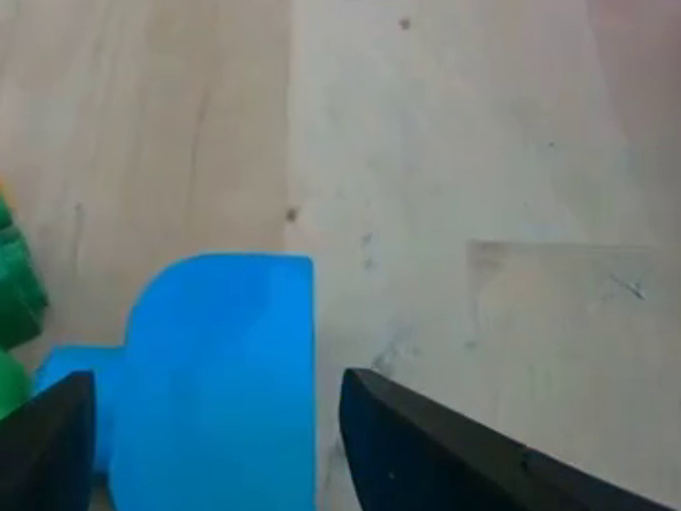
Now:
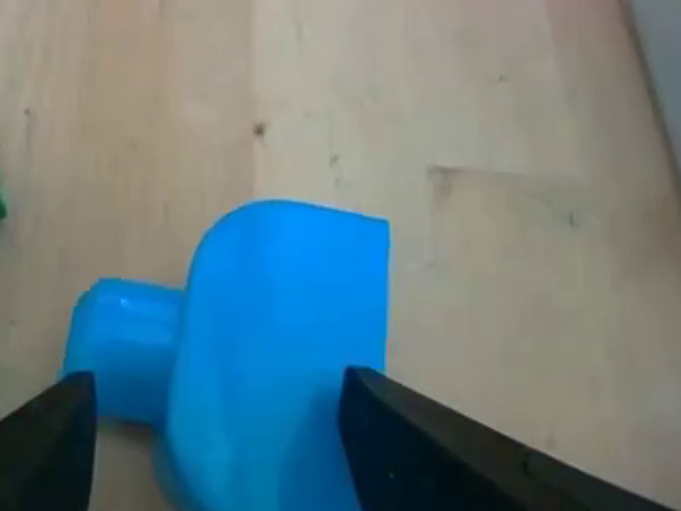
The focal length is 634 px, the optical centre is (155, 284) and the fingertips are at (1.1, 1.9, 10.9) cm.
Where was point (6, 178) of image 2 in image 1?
[51, 269]
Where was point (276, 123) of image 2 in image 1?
[308, 207]
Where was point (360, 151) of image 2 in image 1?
[394, 229]
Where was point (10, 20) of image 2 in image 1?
[67, 129]
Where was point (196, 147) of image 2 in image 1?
[229, 233]
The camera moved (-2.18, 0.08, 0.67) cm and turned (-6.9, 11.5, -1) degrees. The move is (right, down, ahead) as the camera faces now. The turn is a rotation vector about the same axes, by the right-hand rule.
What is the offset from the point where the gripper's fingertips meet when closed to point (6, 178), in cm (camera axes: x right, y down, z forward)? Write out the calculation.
In image 1: (51, 269)
Lens distortion: small
Corrected for the turn = (51, 269) rotated by (6.9, -11.5, 1) degrees = (-87, 186)
Disparity in x = -87 - 6 = -93 px
Pixels from centre = -87 - 155 = -242 px
Depth = (focal length * move right - pixels from centre * move ahead) / disparity = (634 * (-2.18) - (-242) * 0.67) / (-93) = (-1382.12 - (-162.14)) / (-93) = -1219.98 / (-93) = 13.1 cm
Right of the camera = (x - centre x) * depth / focal length = (6 - 155) * 13.1 / 634 = -3.1 cm
Down from the camera = (y - centre y) * depth / focal length = (178 - 284) * 13.1 / 634 = -2.2 cm
Offset = (right, down, depth) - fingertips = (-3.1, -2.2, 13.1) - (1.1, 1.9, 10.9) = (-4.2, -4.1, 2.2) cm
Is that point where the fingertips would close? no
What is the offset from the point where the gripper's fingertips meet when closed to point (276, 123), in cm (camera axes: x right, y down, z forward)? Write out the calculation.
In image 1: (308, 207)
Lens distortion: small
Corrected for the turn = (308, 207) rotated by (6.9, -11.5, 1) degrees = (182, 133)
Disparity in x = 182 - 276 = -94 px
Pixels from centre = 182 - 155 = 27 px
Depth = (focal length * move right - pixels from centre * move ahead) / disparity = (634 * (-2.18) - 27 * 0.67) / (-94) = (-1382.12 - 18.09) / (-94) = -1400.21 / (-94) = 14.9 cm
Right of the camera = (x - centre x) * depth / focal length = (276 - 155) * 14.9 / 634 = 2.8 cm
Down from the camera = (y - centre y) * depth / focal length = (123 - 284) * 14.9 / 634 = -3.8 cm
Offset = (right, down, depth) - fingertips = (2.8, -3.8, 14.9) - (1.1, 1.9, 10.9) = (1.7, -5.7, 4.0) cm
Is that point where the fingertips would close? no
